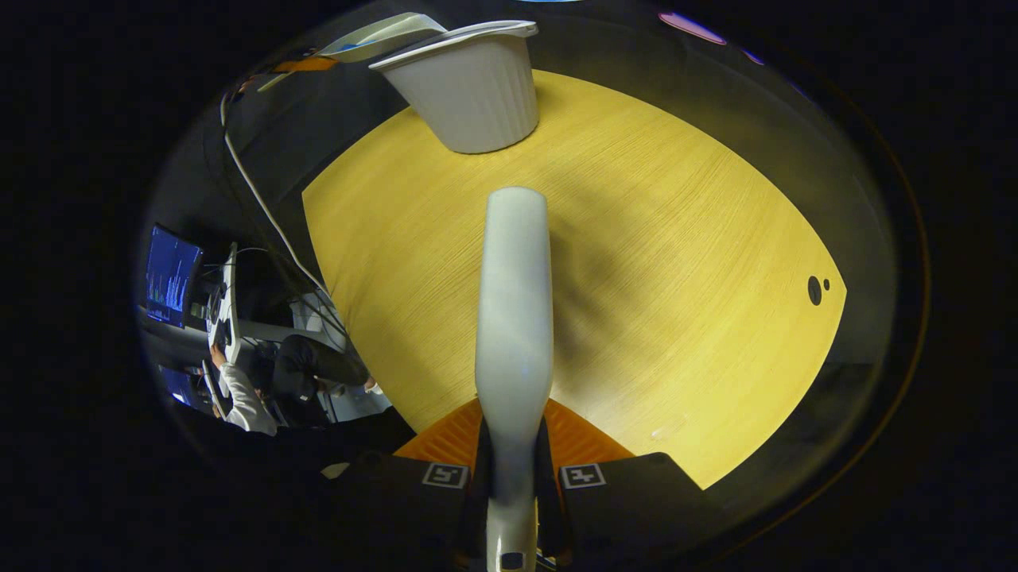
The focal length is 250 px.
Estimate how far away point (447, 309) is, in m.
0.26
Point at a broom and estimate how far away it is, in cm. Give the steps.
Position in the image: (513, 318)
Endpoints: (474, 378), (551, 380)
Size in pixels = √((551 − 474)² + (380 − 378)²) = 77 px
Real size ≈ 3.2 cm
Depth = focal length × real size / size in pixels = 250 × 3.2 / 77 = 10.4 cm
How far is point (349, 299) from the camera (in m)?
0.28
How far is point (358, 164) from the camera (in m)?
0.32
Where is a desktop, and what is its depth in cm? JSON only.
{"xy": [676, 278], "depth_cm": 21.6}
